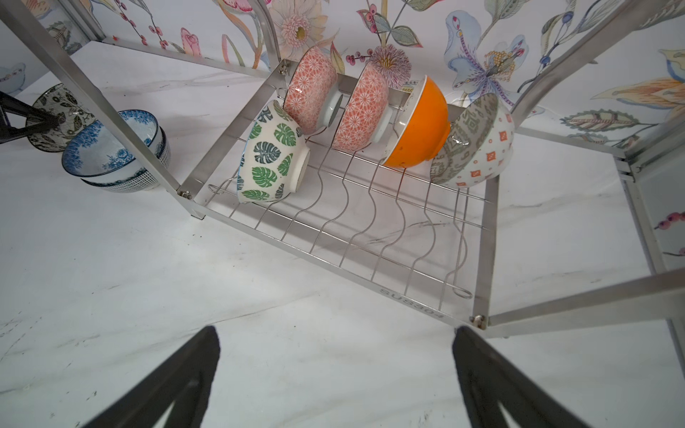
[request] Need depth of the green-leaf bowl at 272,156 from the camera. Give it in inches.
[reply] 9.6 inches.
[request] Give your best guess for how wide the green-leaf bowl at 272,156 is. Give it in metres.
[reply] 0.066 metres.
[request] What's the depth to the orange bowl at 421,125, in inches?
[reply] 10.6 inches.
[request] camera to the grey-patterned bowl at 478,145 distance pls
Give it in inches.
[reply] 10.2 inches.
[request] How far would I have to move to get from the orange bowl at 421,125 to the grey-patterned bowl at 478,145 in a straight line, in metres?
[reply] 0.063 metres.
